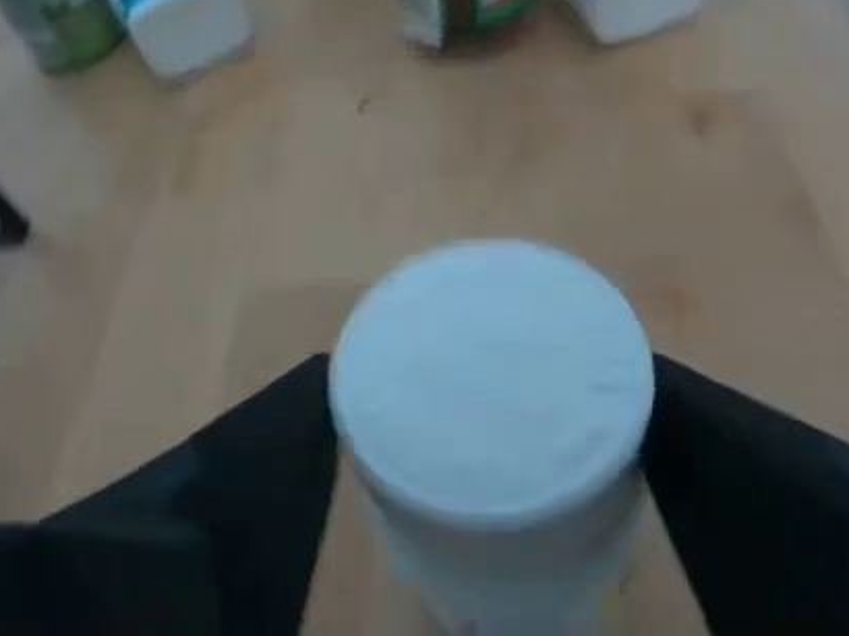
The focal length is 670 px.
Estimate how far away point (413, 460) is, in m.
0.084
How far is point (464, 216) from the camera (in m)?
0.234
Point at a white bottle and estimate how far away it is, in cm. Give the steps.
Location: (487, 398)
Opposite edges: (342, 438), (642, 438)
Span in the image = 642 - 342 = 300 px
Actual span: about 3.8 cm
Depth = focal length * actual span / span in the image = 670 * 3.8 / 300 = 8.5 cm
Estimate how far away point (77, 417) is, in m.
0.205
